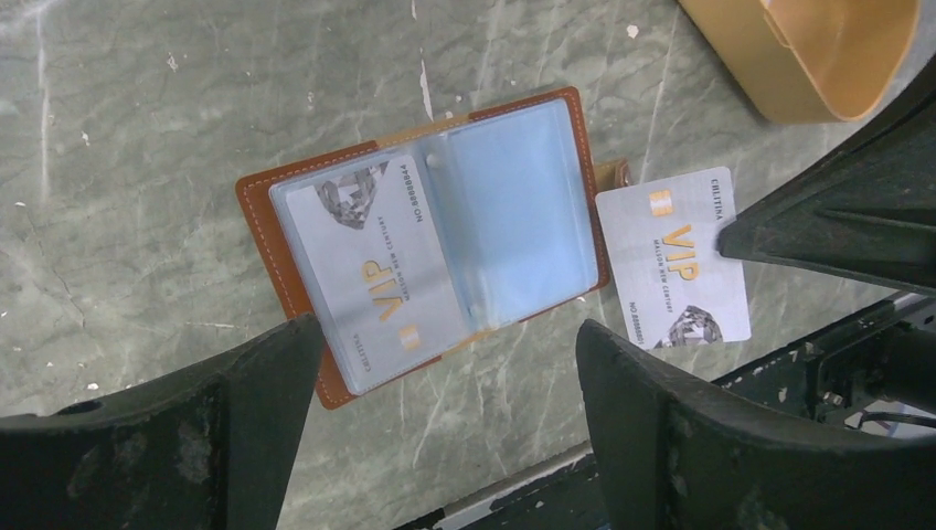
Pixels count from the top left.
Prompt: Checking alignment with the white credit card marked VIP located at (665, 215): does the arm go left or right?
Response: Right

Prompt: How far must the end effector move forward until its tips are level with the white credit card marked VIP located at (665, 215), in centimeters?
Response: 6.7 centimeters

